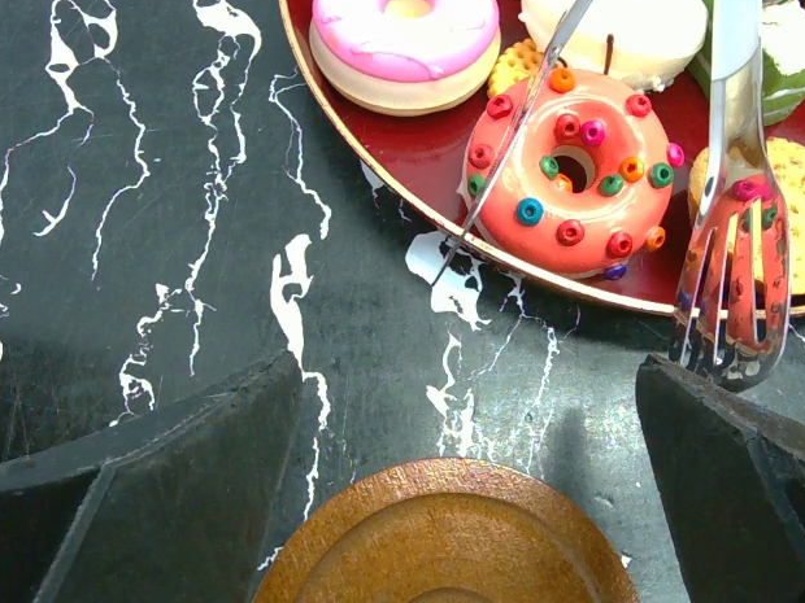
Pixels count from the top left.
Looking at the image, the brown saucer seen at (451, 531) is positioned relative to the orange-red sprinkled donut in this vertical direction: down.
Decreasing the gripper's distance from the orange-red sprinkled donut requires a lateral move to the right.
